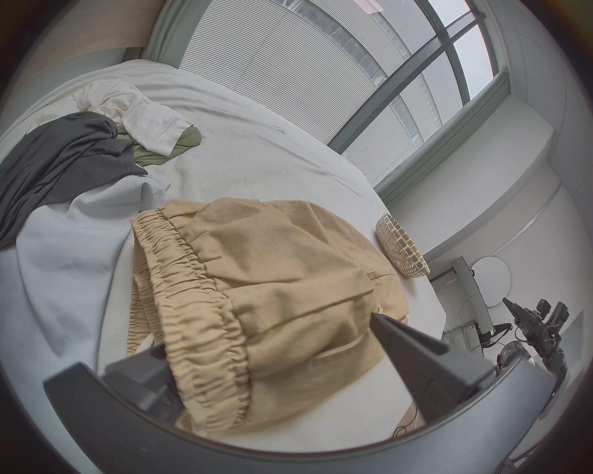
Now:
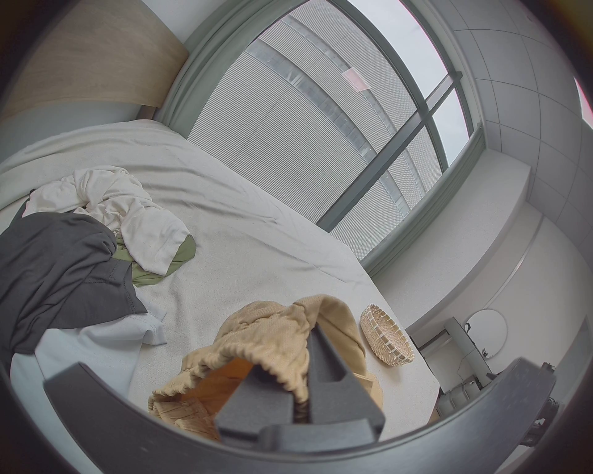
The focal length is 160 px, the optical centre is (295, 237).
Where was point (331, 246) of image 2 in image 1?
[343, 164]
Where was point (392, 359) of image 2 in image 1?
[409, 266]
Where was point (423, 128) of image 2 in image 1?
[443, 54]
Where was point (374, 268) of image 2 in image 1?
[386, 197]
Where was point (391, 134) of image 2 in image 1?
[405, 57]
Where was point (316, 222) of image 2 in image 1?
[325, 144]
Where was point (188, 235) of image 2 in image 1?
[192, 125]
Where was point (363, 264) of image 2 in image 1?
[376, 190]
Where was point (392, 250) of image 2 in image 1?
[406, 179]
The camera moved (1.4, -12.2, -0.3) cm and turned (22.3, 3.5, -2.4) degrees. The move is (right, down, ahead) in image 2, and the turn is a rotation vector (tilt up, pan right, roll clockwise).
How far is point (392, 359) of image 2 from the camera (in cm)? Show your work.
In image 1: (409, 266)
Lens distortion: too large to triangulate
Depth by eye: about 37.6 cm
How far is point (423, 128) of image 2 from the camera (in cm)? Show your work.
In image 1: (443, 54)
Lens distortion: too large to triangulate
Depth by eye: about 110.7 cm
